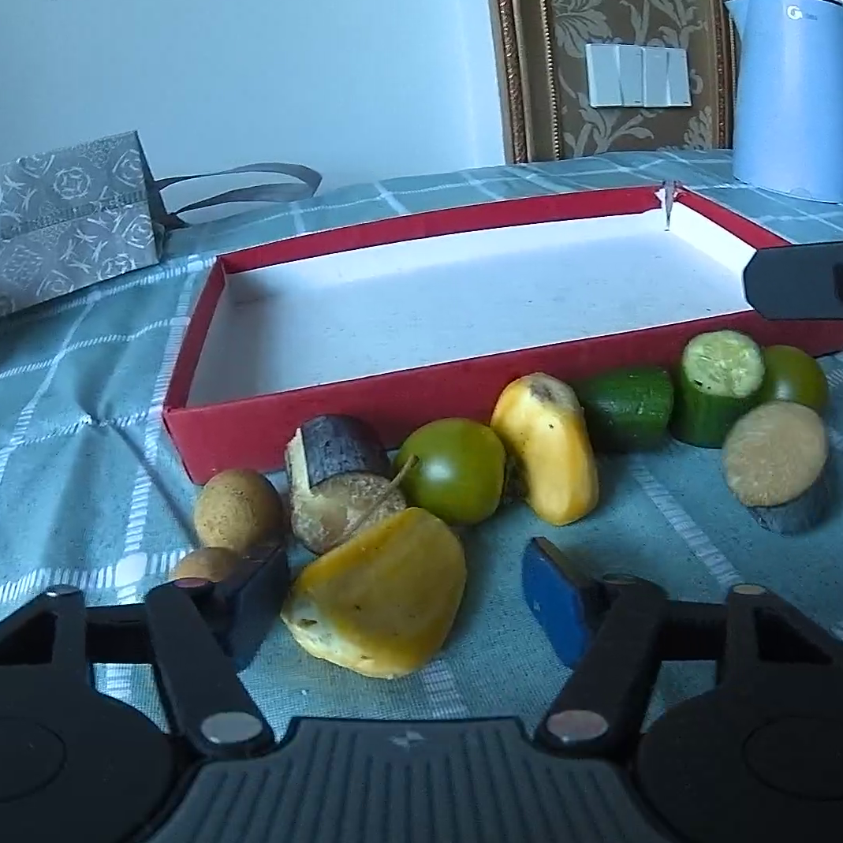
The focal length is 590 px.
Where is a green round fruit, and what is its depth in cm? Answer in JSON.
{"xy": [453, 479], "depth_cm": 17.2}
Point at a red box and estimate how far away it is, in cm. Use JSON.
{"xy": [401, 322], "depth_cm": 30.6}
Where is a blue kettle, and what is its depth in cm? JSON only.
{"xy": [800, 138], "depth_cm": 45.5}
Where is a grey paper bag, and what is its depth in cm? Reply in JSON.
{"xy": [42, 227], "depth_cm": 40.6}
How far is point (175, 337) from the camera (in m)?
0.334
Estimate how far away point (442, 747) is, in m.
0.057
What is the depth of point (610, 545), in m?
0.171
